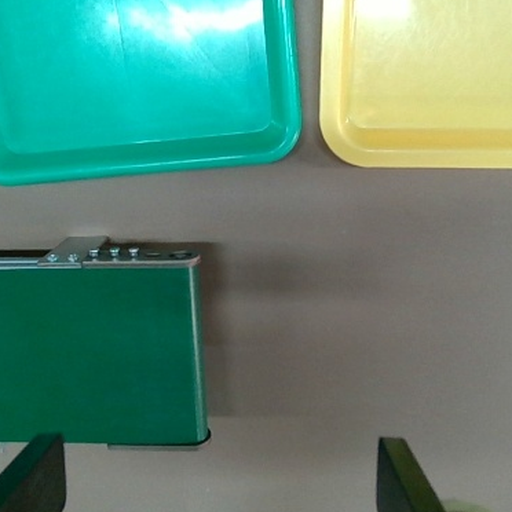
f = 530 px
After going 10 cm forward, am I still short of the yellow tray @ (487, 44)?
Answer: yes
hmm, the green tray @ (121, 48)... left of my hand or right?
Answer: left
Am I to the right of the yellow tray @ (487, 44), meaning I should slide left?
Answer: no
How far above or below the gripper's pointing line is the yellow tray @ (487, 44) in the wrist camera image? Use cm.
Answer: up 18.6 cm
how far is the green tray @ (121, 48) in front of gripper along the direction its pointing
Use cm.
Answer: approx. 25.3 cm
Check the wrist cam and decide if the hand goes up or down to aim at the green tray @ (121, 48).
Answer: up
